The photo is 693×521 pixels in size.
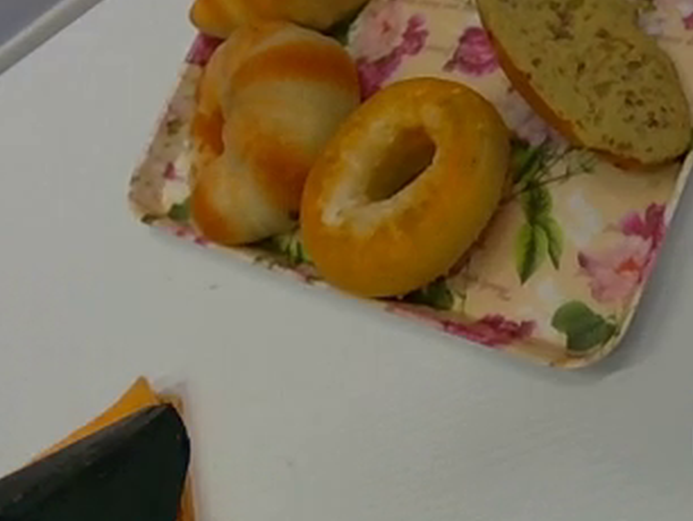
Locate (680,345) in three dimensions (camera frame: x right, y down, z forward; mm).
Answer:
(119, 30, 306)

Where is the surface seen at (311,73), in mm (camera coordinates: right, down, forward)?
(-14, -81, 400)

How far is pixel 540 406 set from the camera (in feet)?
1.08

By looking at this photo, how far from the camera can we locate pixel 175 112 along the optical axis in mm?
501

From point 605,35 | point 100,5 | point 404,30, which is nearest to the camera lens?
point 605,35

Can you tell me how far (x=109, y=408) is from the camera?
1.493 ft

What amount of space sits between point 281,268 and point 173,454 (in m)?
0.27

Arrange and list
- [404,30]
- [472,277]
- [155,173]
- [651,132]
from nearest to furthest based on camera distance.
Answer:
[651,132] < [472,277] < [404,30] < [155,173]

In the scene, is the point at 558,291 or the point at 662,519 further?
the point at 558,291

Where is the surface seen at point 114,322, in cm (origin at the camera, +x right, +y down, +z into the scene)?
(-12.0, 3.3, 48.9)

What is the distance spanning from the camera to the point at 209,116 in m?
0.46

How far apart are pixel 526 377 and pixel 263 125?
0.521 ft

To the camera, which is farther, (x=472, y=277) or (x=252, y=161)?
(x=252, y=161)

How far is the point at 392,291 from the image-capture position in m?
0.36

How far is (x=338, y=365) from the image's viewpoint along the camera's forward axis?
393 mm

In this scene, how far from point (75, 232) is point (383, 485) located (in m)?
0.27

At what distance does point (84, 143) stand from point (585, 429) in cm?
36.7

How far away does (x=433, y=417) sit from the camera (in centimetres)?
35.6

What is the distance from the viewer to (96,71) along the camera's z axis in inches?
22.92

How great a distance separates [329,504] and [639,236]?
0.546 feet

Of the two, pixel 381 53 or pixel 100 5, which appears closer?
pixel 381 53

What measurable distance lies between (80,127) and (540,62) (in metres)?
0.33

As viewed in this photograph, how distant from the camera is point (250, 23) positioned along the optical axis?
0.45 meters
